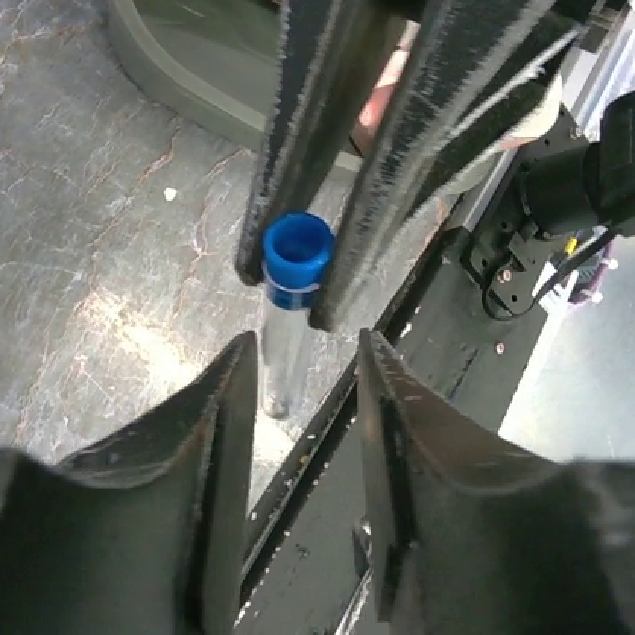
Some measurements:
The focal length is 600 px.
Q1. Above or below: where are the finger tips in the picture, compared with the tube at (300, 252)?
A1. Below.

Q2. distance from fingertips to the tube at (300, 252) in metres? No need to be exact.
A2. 0.04 m.

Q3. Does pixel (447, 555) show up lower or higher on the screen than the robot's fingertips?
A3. Lower.

